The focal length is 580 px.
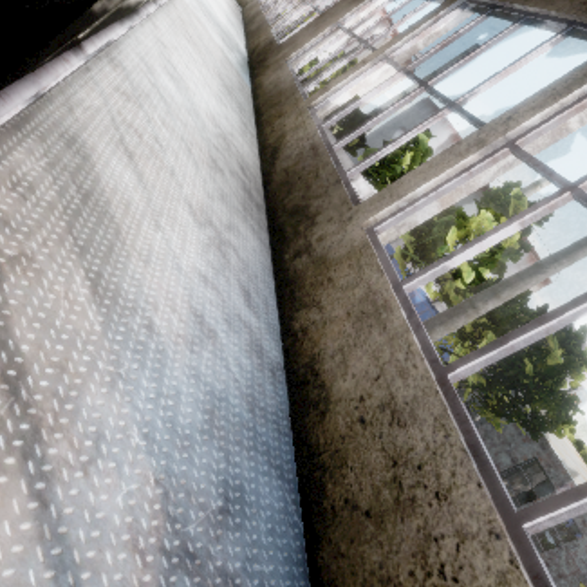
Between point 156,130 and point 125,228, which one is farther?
point 156,130

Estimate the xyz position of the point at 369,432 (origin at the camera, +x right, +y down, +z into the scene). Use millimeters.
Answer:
(385, 727, 3419)

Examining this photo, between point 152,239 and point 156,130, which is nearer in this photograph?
point 152,239

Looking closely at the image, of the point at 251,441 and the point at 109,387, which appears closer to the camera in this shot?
the point at 109,387

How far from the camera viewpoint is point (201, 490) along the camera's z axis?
2533 millimetres

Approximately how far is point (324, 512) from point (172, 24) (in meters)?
7.14

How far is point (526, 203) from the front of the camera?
104ft

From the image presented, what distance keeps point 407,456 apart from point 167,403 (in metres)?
1.28

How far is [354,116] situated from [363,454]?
192 feet

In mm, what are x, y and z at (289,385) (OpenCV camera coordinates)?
(-52, 590, 4087)

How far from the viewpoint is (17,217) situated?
2254 mm

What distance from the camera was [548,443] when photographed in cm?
2815

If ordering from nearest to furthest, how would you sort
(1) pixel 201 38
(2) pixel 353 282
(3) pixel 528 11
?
(2) pixel 353 282, (3) pixel 528 11, (1) pixel 201 38

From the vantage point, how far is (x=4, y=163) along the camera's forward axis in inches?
92.7

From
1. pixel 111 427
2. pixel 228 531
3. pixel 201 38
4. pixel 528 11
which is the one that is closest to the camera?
pixel 111 427

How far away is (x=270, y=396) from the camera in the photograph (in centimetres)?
375

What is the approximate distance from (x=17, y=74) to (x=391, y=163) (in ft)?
170

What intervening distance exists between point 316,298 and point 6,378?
304 centimetres

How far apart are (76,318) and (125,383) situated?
336mm

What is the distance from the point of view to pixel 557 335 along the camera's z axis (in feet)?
83.0

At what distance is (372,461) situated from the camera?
3.27 metres

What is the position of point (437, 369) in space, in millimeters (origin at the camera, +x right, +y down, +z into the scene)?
(792, 397, 3556)

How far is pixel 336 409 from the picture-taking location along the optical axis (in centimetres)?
368
